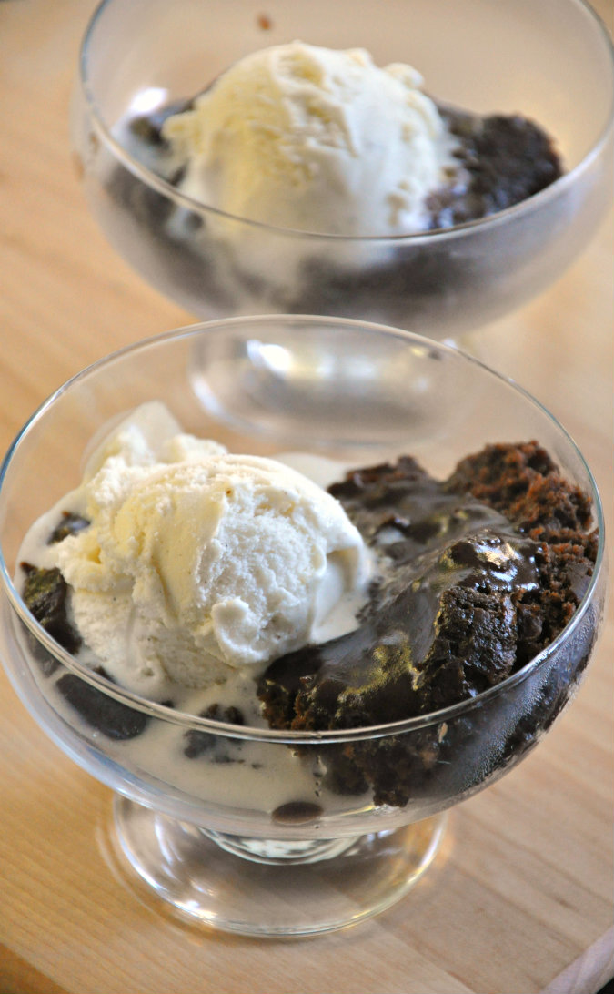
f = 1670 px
Seen from the camera, the glass bowl foot at pixel (272, 874) lies at a depth of 317 mm.
The real width of the vanilla ice cream scoop at pixel (201, 555) is roughly 57 mm.
The distance from the camera to the chocolate cake chunk at pixel (443, 613) is 279 mm.
The width across the chocolate cake chunk at pixel (443, 613) works out to 54 mm.
The direct distance between the glass bowl foot at pixel (272, 874) and the vanilla ice cream scoop at pixel (201, 555) works out to 66 mm.
